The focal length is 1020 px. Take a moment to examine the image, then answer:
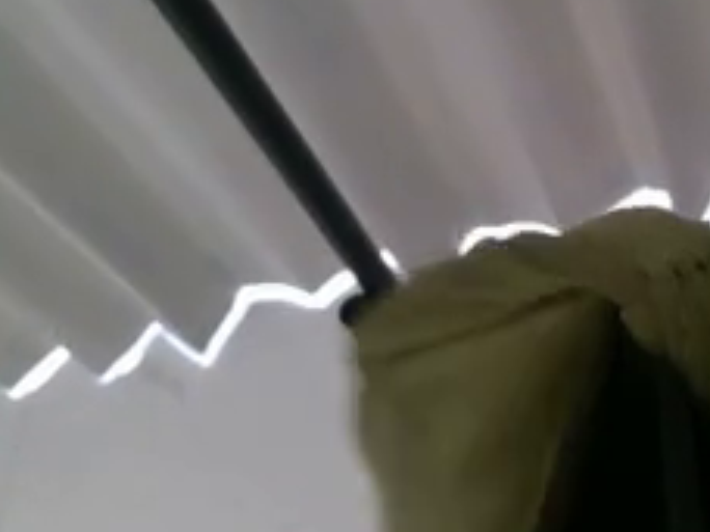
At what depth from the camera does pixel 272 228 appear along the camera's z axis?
1571 mm

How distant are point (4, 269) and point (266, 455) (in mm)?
458

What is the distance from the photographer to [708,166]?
139.8 centimetres

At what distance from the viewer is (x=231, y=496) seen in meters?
1.543

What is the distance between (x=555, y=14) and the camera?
1.224 meters

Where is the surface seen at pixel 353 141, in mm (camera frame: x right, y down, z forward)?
(8, -167, 1391)

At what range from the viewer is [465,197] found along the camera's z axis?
1.503m

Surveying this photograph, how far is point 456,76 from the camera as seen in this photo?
1314mm

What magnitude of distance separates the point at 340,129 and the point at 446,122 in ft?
0.466

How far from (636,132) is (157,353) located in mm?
875

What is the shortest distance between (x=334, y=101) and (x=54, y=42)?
0.326m

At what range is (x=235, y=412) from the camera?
1.626 metres

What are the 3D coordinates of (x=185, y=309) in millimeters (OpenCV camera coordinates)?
(-249, 70, 1682)

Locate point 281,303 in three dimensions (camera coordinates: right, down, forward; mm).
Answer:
(-105, 62, 1709)

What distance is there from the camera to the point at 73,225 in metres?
1.515

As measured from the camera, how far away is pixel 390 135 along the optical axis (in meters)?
1.396

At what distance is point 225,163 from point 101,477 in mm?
556
